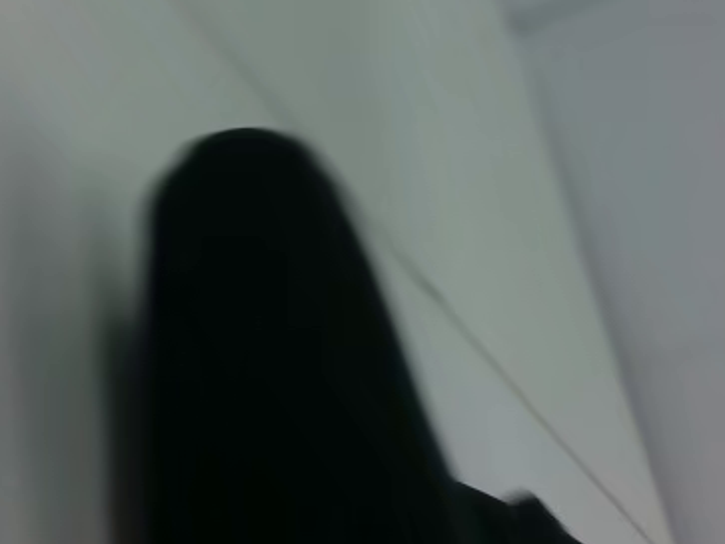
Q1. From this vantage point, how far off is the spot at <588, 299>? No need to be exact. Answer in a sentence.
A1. I'd say 94 cm.

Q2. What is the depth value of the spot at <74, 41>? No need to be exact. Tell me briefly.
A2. Estimated at 27 cm.

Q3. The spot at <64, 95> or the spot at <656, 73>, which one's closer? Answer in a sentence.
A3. The closer one is the spot at <64, 95>.

